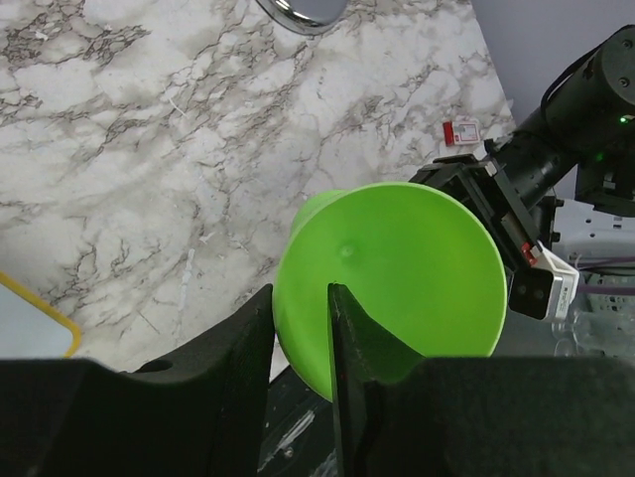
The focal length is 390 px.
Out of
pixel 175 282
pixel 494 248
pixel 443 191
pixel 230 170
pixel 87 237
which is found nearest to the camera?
pixel 494 248

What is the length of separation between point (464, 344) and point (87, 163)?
0.347 metres

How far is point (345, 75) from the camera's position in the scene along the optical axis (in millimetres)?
513

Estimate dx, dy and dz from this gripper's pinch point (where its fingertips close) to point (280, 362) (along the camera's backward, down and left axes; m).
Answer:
(-0.299, 0.118, 0.040)

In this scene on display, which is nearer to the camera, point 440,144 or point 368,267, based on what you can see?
point 368,267

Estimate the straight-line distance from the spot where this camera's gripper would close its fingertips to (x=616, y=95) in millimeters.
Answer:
230

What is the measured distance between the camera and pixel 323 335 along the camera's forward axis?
6.78 inches

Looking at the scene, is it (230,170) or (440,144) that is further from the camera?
(440,144)

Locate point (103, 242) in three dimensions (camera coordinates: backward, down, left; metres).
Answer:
(-0.352, -0.001, 0.198)

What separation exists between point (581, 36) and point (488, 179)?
1.773 ft

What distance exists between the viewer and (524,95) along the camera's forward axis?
2.376 feet

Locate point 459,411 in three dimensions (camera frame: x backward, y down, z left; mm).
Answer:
(-31, 14, -11)

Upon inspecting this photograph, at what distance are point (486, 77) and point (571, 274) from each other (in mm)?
507

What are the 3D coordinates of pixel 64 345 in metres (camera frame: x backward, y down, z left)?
(-0.308, 0.081, 0.205)

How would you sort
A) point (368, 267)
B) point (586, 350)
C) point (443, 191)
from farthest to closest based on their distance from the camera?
point (586, 350), point (443, 191), point (368, 267)

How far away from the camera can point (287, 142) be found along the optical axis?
46.1cm

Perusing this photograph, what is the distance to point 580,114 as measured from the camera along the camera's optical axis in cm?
25.9

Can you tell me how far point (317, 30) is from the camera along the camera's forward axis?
0.481 meters

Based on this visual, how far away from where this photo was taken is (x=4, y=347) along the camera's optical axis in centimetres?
27.2

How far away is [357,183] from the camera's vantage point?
20.40 inches

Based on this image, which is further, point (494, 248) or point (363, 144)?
point (363, 144)

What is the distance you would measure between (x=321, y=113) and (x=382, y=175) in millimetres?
121

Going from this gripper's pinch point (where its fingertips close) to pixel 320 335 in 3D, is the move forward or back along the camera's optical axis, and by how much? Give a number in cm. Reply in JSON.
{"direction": "forward", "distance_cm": 2.1}

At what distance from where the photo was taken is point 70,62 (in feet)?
1.121

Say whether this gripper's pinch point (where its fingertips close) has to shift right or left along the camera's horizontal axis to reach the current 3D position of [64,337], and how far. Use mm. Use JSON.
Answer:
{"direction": "left", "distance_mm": 196}

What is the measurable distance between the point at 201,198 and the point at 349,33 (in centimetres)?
30.7

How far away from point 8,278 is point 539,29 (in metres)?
0.805
